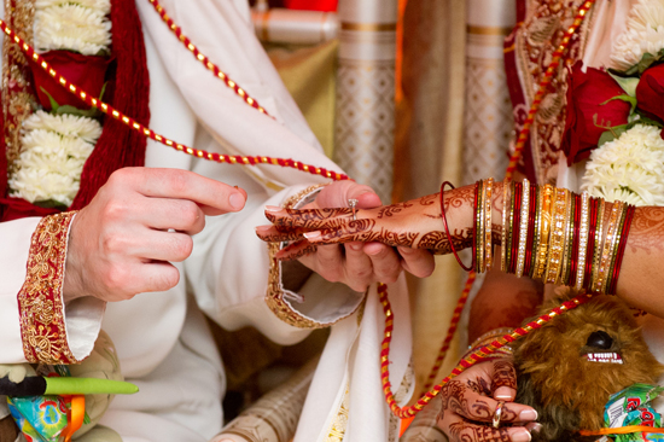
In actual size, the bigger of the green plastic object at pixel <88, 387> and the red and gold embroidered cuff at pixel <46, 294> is the red and gold embroidered cuff.
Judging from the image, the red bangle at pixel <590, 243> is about 7.3 cm long.
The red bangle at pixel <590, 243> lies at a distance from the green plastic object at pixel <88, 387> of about 42.6 cm.
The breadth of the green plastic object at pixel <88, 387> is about 1.3 cm.
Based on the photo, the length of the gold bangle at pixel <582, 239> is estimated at 7.7 cm.
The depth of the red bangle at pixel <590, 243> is 76.9 cm.
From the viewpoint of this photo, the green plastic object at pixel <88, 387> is 81.1 cm away.
